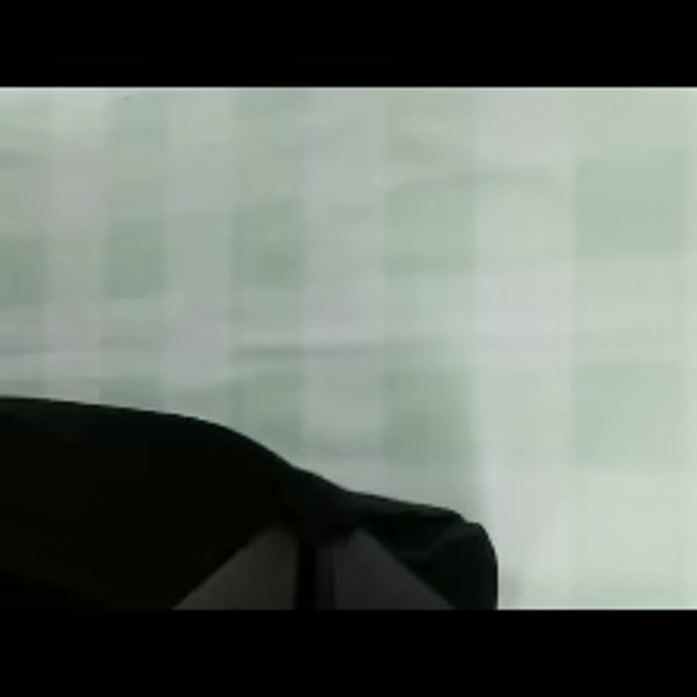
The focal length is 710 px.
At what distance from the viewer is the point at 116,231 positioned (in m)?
0.38

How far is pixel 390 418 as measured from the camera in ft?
1.02

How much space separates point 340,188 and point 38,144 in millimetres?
186

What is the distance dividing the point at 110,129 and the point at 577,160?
0.776 ft

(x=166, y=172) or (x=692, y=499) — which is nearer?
(x=692, y=499)

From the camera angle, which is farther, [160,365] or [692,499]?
[160,365]

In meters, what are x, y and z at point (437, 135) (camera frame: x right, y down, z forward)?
(0.057, -0.107, 0.303)

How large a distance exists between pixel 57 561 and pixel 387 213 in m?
0.23

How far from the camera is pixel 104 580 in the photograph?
0.34 meters

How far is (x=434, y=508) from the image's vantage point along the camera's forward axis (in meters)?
0.30

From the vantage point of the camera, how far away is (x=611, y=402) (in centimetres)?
27.4

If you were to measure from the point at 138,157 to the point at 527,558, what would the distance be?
27.2cm

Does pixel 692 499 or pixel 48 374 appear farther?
pixel 48 374

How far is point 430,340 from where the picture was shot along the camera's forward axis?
30.5 cm

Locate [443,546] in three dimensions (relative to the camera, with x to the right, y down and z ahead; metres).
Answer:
(0.057, 0.065, 0.290)

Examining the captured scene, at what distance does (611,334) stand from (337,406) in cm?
11.7

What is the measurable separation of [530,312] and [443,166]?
73mm

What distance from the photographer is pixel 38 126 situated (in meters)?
0.40

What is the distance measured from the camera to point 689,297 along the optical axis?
0.869ft

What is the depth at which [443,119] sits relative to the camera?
0.30 metres

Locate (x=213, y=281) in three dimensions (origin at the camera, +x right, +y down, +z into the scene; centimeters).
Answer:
(-4.4, -5.2, 35.2)
